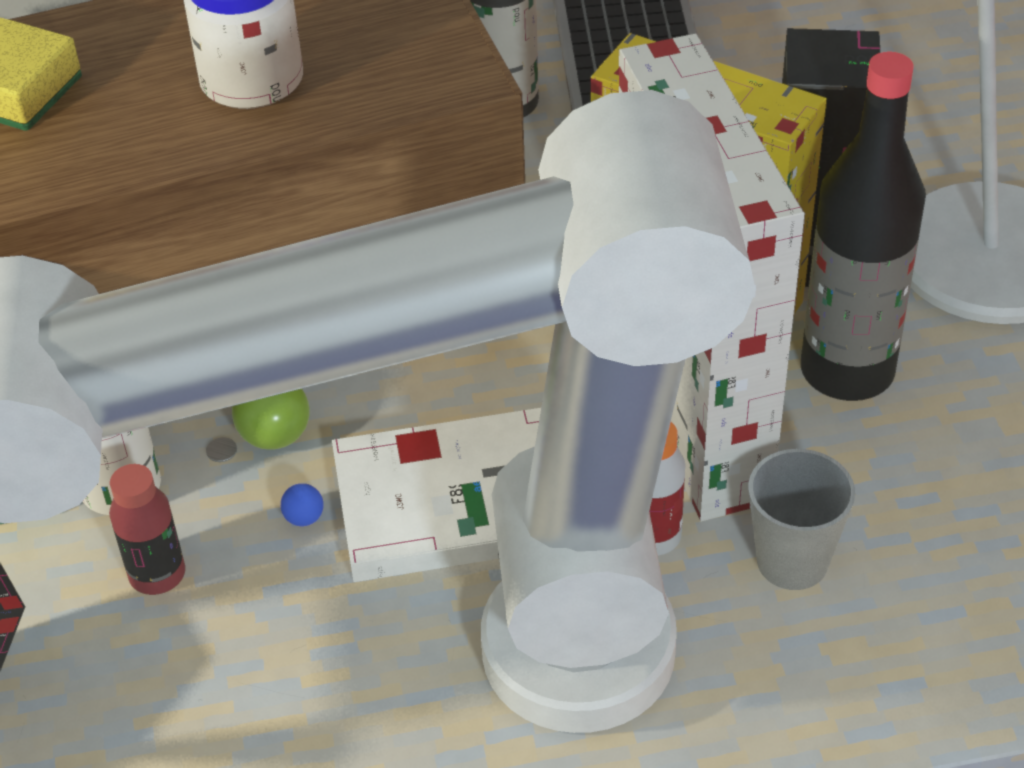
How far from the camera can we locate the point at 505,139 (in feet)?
4.68

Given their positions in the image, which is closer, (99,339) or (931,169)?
(99,339)

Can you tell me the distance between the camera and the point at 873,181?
1.34m

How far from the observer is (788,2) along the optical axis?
1850mm

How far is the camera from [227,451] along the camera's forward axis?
1475 mm

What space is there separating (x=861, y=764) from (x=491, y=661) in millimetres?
258

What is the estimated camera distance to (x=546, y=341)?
1548mm

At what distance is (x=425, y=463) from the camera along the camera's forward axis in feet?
4.71

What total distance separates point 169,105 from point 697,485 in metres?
0.48

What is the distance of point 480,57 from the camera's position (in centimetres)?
143.5

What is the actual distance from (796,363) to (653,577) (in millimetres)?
375

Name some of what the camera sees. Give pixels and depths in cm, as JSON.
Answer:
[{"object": "coin", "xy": [221, 449], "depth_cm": 147.7}, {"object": "cup", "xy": [799, 503], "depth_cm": 138.1}]

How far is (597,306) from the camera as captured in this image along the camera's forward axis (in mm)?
1007

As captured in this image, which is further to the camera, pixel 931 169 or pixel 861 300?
pixel 931 169

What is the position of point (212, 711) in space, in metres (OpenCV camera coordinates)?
(-0.208, 0.228, 1.315)

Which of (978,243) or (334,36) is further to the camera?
(978,243)

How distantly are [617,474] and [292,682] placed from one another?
12.97 inches

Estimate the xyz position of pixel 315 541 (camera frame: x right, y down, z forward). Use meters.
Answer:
(-0.147, 0.118, 1.414)
